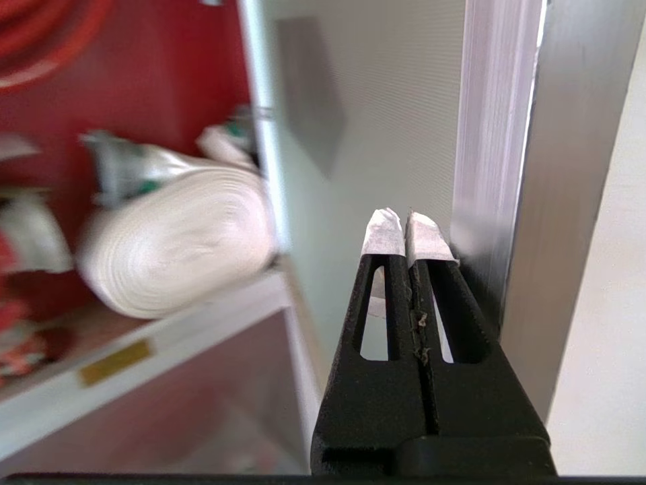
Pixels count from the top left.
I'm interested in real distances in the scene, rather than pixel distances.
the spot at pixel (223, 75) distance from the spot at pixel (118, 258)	34.5 cm
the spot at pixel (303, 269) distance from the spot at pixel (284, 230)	7.3 cm
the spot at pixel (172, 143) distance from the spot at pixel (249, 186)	14.9 cm
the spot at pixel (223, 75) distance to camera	75.1 cm
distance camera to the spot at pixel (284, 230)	72.5 cm
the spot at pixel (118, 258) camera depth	63.2 cm
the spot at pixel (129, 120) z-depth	69.0 cm
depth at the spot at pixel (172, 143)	73.8 cm
